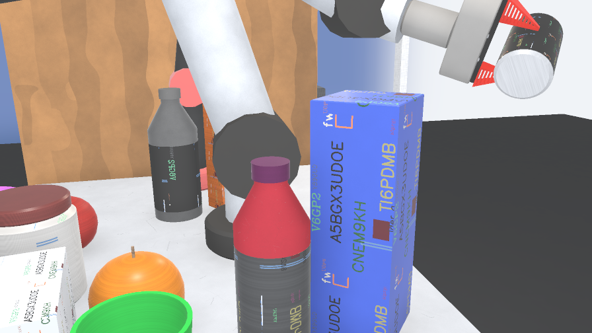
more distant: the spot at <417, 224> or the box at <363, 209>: the spot at <417, 224>
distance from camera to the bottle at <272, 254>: 34.7 cm
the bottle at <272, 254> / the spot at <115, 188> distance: 56.2 cm
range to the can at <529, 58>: 54.7 cm
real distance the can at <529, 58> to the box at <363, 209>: 32.8 cm
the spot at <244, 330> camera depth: 37.6 cm
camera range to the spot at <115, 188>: 82.2 cm
